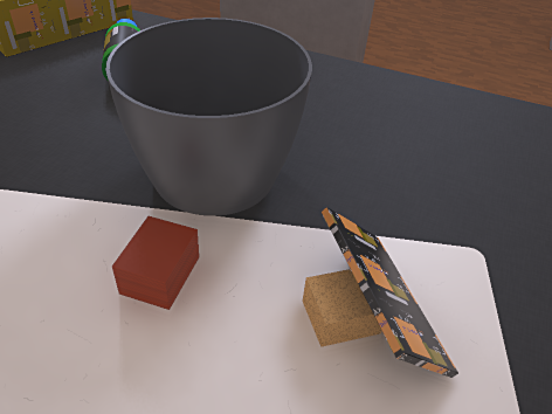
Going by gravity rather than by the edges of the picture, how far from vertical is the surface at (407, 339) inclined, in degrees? 48
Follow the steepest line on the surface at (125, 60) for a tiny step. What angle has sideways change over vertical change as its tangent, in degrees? 4
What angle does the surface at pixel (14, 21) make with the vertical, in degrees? 0
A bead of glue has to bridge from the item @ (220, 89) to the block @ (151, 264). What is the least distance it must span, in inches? 1.3
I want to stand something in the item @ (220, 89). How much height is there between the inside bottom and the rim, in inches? 4.5
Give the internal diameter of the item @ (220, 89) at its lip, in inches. 6.3
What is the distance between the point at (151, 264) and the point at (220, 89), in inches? 8.7
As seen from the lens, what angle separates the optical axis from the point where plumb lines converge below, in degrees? 47
